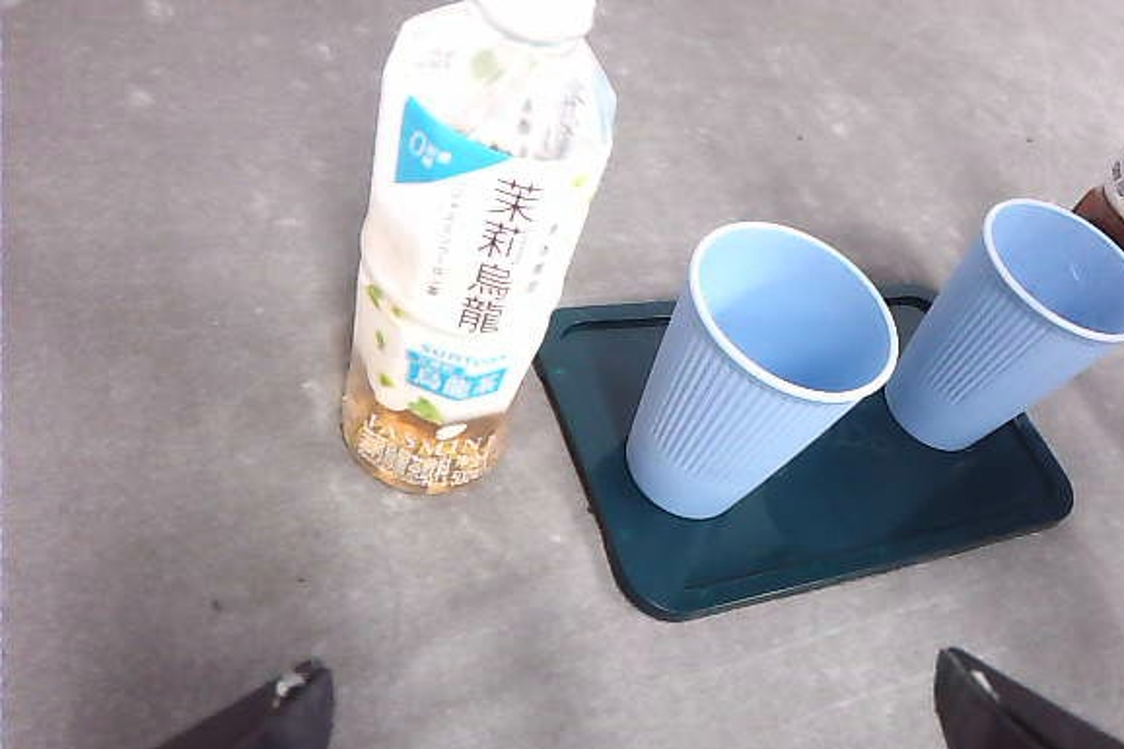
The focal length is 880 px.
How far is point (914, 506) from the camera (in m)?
0.446
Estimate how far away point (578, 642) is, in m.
0.351
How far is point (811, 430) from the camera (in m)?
0.331
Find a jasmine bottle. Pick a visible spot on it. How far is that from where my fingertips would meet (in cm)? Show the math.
Where the fingertips would meet: pixel (644, 680), depth ~ 12.3 cm
Jasmine bottle: pixel (467, 253), depth ~ 25.0 cm
Ahead = object depth - fingertip depth = 25.0 - 12.3 = 12.7 cm
Right of the fingertips ~ -4.9 cm
Down from the fingertips ~ -9.0 cm
Distance = sqrt(ahead**2 + right**2 + down**2) = sqrt(12.7**2 + (-4.9)**2 + (-9.0)**2) = 16.3 cm
